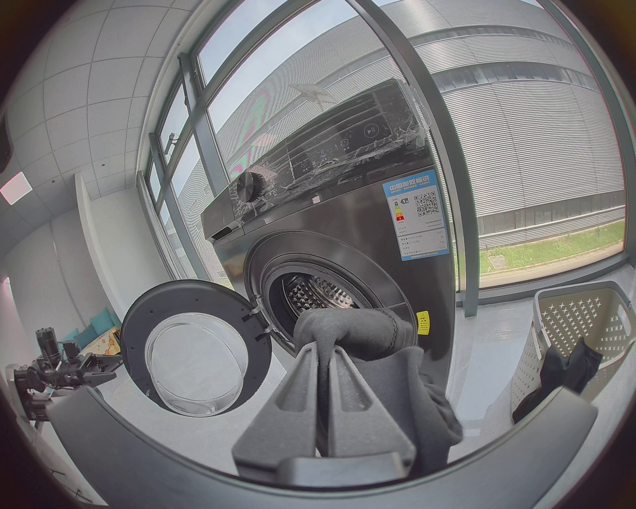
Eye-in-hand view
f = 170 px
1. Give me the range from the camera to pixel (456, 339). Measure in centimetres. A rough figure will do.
approx. 60 cm
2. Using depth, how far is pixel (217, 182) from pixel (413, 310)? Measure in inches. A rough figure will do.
approx. 60 in
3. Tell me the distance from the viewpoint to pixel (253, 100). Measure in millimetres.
approx. 890 mm
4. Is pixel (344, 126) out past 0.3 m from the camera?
no
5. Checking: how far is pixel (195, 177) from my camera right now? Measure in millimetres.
approx. 1528 mm
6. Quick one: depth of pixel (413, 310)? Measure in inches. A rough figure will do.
approx. 10 in
